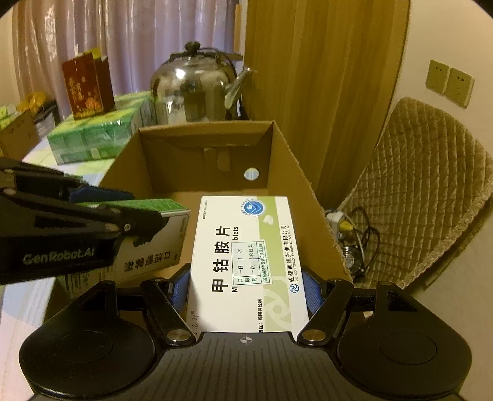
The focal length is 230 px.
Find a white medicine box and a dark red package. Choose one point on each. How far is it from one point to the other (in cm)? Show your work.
White medicine box: at (246, 262), depth ≈ 13.3 cm
Dark red package: at (85, 86), depth ≈ 39.1 cm
Offset in the image plane ≈ 50.6 cm
Depth offset = 39.1 - 13.3 = 25.8 cm
Straight-line distance = √(offset in the image plane² + depth offset²) = √(50.6² + 25.8²) = 56.8 cm
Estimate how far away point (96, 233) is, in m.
0.082
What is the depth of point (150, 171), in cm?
36.4
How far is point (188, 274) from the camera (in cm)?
12.3
